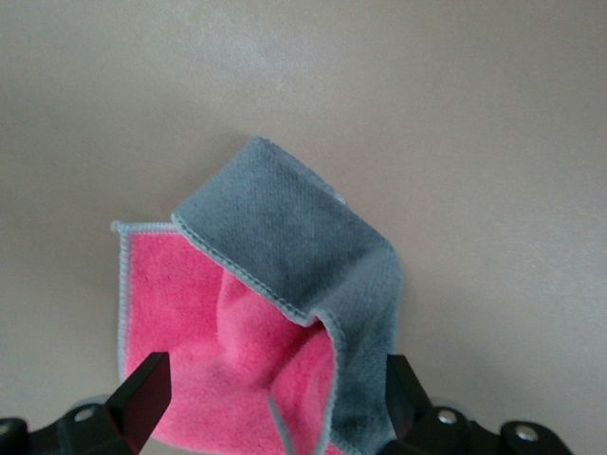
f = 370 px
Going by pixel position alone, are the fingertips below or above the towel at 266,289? below
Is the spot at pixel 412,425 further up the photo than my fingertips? no
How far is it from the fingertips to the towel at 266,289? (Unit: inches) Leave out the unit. 1.4
